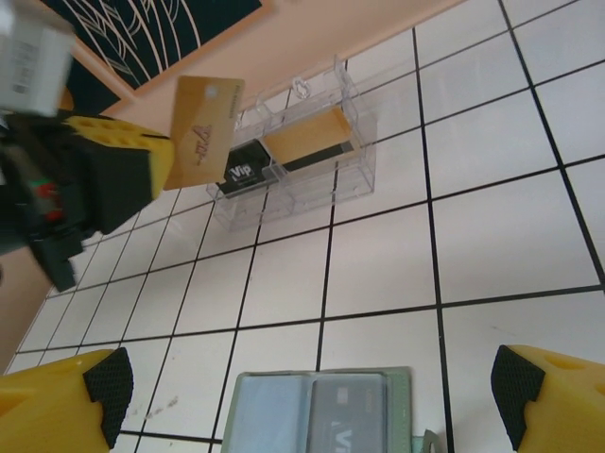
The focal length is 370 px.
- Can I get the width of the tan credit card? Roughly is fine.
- 4 cm.
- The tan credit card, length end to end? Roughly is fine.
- 7 cm.
